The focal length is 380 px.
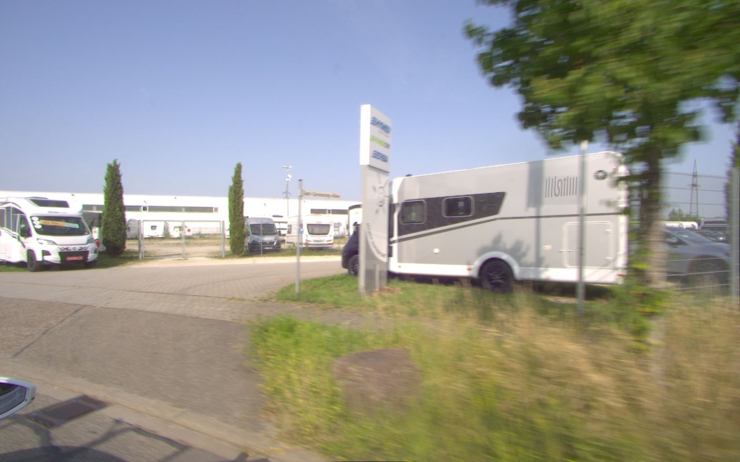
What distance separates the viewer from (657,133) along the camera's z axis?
8.60 feet

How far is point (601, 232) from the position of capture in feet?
23.4

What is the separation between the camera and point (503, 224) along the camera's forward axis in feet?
27.0

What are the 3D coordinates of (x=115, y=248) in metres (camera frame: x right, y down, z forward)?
(-13.23, 0.54, 19.60)

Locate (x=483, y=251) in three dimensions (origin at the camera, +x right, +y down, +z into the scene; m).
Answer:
(2.55, 0.29, 8.52)

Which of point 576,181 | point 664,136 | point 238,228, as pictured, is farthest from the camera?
point 238,228

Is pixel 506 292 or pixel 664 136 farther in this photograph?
pixel 506 292

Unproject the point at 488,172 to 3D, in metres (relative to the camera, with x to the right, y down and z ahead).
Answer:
(2.64, -1.41, 8.44)

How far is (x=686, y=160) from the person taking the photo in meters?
2.33

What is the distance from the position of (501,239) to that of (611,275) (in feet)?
7.01

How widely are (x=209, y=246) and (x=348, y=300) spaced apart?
90.4 feet

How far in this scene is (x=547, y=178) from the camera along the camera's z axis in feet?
25.2

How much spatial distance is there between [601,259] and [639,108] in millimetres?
5843

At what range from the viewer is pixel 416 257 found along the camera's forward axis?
31.4 ft

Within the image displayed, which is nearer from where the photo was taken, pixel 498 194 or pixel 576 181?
pixel 576 181

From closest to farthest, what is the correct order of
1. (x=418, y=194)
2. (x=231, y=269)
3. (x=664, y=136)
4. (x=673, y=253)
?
(x=664, y=136), (x=673, y=253), (x=418, y=194), (x=231, y=269)

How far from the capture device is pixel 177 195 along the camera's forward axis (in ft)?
252

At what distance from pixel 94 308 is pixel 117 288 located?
2.42 meters

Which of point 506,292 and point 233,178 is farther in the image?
point 233,178

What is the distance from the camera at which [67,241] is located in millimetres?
14450

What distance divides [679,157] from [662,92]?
0.84 metres

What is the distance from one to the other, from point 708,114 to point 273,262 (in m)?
16.9

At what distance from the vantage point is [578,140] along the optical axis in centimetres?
242
